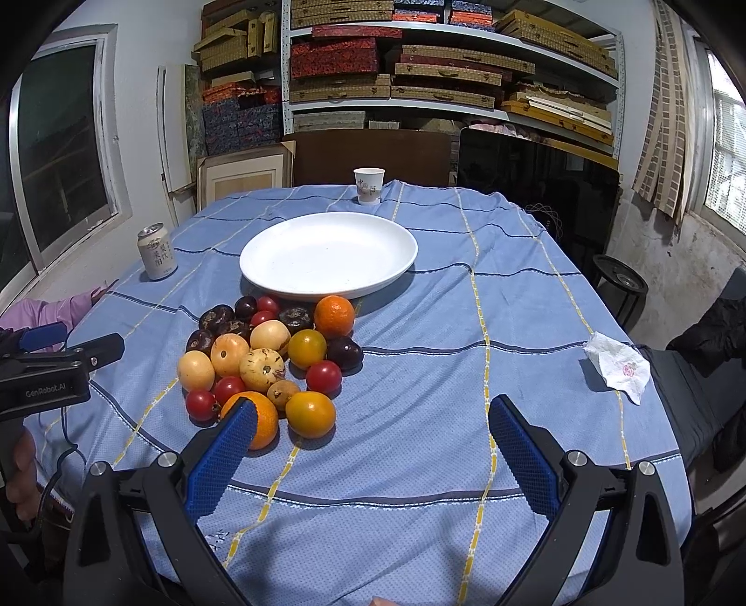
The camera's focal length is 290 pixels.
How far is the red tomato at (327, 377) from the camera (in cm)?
25.0
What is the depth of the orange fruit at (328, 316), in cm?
29.0
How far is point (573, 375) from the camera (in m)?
0.245
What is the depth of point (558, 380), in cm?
24.4
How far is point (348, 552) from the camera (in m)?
0.135
